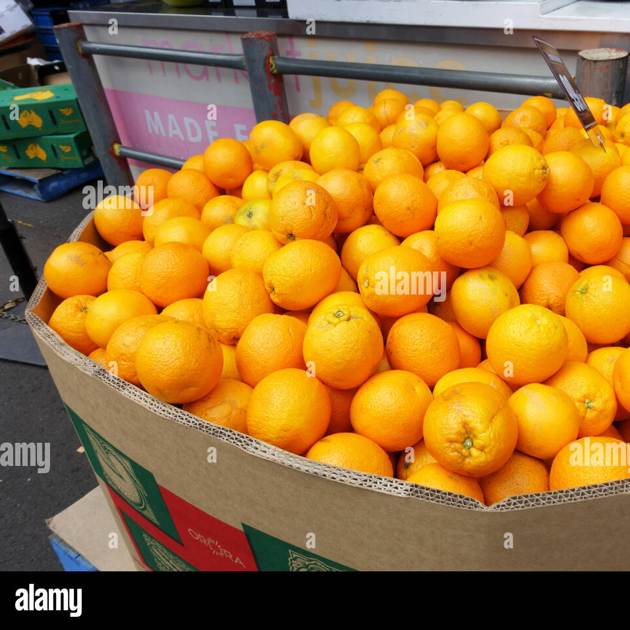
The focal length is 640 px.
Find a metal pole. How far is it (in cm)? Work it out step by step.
Position in the image: (424, 77)
Edges: (272, 64), (559, 87)
Apparent size = √((559 − 272)² + (87 − 64)²) = 288 px
True size ≈ 51.7 cm
Distance from the camera = focal length × true size / apparent size = 640 × 51.7 / 288 = 114.9 cm
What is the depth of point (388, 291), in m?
0.662
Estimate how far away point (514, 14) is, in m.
1.138
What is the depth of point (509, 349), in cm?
62.2
